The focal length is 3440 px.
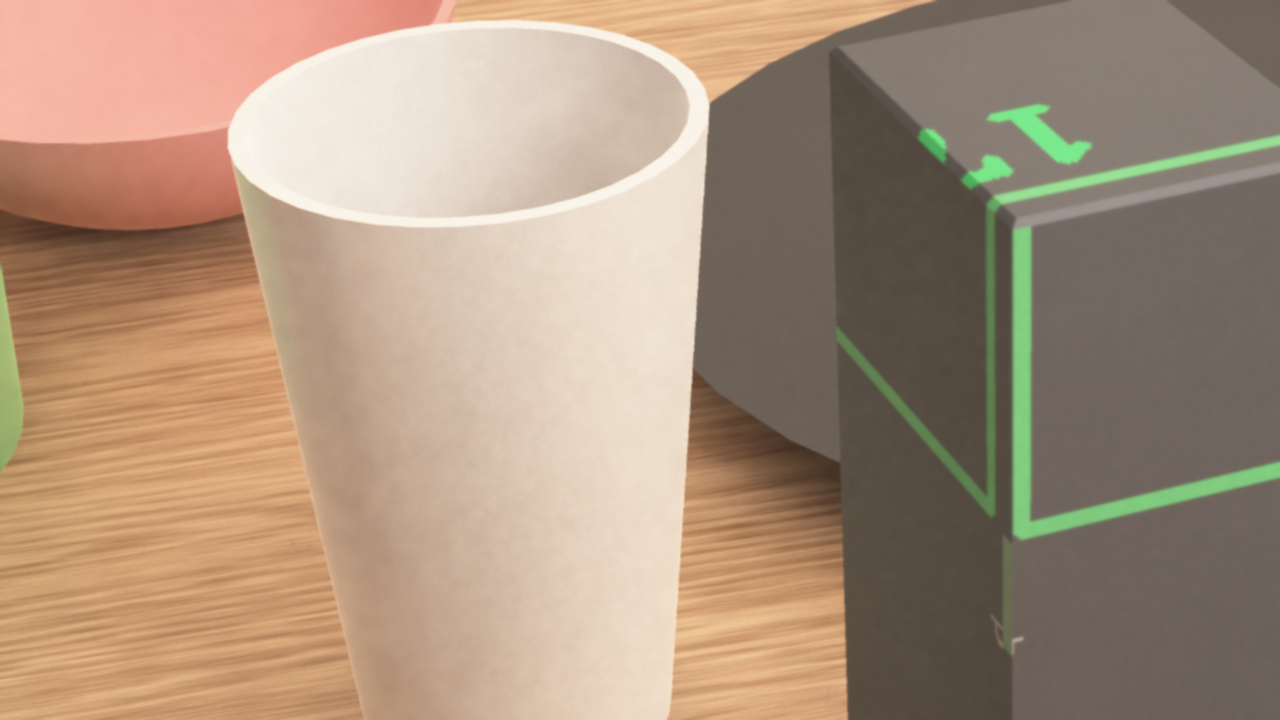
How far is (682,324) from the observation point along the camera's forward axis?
1.827 feet

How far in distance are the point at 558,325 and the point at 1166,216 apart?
7.73 inches

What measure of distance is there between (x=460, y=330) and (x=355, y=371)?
0.069 ft

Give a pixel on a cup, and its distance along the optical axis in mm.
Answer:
(488, 354), 533 mm

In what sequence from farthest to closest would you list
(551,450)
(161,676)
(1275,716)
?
(161,676) → (551,450) → (1275,716)

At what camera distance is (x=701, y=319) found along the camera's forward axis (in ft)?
2.28

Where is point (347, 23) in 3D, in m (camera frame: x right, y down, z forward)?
(-0.071, -0.081, 0.834)

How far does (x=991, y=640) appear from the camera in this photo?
373 millimetres

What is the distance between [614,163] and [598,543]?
68 millimetres

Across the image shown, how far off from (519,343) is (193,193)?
22.9 centimetres

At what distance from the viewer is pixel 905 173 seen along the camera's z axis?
0.37 m

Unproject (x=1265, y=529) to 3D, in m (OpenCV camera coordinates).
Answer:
(0.068, 0.018, 0.372)

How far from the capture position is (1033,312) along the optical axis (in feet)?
1.14

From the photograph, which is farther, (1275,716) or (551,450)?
(551,450)

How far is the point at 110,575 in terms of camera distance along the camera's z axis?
25.74 inches

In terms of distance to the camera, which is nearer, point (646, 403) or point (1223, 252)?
point (1223, 252)

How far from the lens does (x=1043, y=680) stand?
37.1cm

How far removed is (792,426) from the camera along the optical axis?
2.140ft
